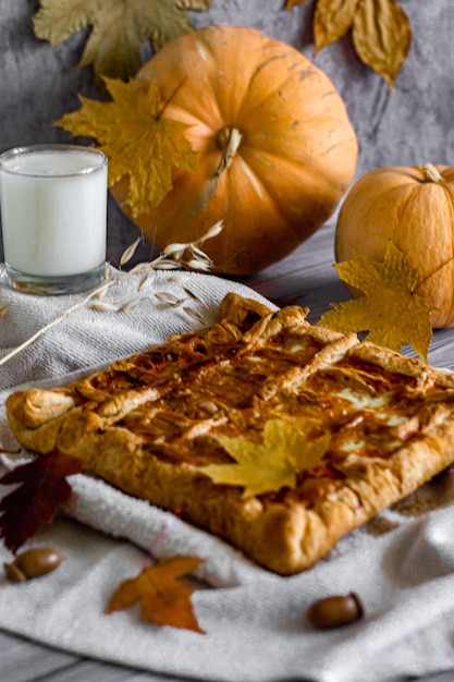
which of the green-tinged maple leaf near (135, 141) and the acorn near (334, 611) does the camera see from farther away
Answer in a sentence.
The green-tinged maple leaf, it's more distant.
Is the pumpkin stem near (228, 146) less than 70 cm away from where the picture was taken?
no
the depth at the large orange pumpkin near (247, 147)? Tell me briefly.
Approximately 131.9 cm.
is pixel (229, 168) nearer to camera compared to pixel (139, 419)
no
